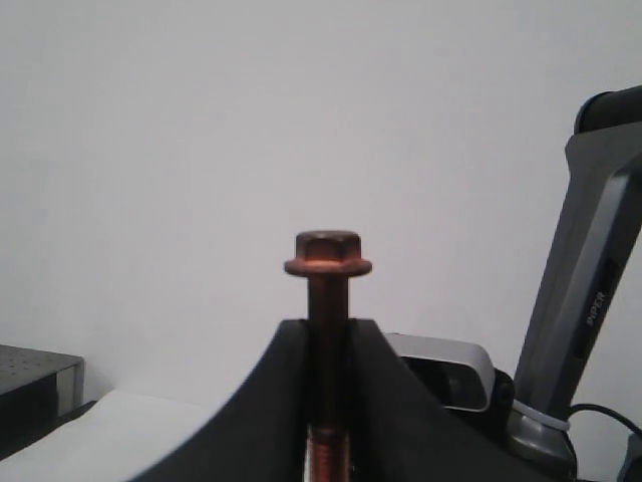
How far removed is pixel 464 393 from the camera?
7.92 inches

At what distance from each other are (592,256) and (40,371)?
73.3 centimetres

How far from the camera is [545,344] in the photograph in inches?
12.01

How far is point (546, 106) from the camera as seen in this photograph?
0.666 metres

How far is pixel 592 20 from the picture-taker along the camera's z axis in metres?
0.650

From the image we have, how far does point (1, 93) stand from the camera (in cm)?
78.2

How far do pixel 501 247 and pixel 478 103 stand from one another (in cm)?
19.8

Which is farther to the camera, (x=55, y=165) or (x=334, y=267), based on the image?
(x=55, y=165)

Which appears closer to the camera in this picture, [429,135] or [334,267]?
[334,267]

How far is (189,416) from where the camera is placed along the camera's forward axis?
2.343ft

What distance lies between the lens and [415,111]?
27.31 inches

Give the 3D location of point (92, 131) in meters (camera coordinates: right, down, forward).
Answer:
(-0.350, -0.135, 0.764)

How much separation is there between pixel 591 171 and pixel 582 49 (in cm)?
42.4

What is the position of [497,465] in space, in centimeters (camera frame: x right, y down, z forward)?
(2.2, 3.1, 6.2)

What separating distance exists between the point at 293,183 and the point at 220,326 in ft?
0.794

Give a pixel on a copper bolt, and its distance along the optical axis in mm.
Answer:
(326, 331), 108 mm

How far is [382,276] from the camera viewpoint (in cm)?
70.5
